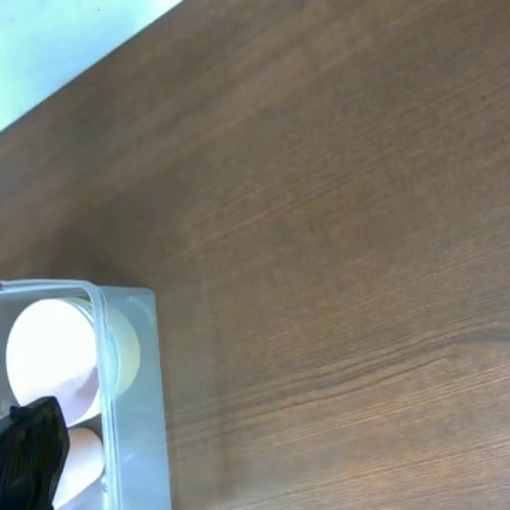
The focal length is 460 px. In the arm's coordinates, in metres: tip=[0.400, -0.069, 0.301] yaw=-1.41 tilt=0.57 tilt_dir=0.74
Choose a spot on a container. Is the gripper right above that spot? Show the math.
Container: at (131, 486)
Going straight down, the gripper lands at: (409, 310)
Error right in the image ≈ -0.237 m
Error up in the image ≈ -0.161 m
Image right, in the arm's axes = (cos(yaw), sin(yaw)) = (cos(-1.41), sin(-1.41)) = (0.160, -0.987)
Image up, in the arm's axes = (-sin(yaw), cos(yaw)) = (0.987, 0.160)
Move = error right × image right + error up × image up = -0.237 × (0.160, -0.987) + (-0.161) × (0.987, 0.160) = (-0.197, 0.208) m
Target = tip + move = (0.400, -0.069) + (-0.197, 0.208) = (0.203, 0.139) m
Length of the move = √((-0.197)² + 0.208²) = 0.286 m
Lined up (within 0.02 m)? 0.286 ≥ 0.02, so no
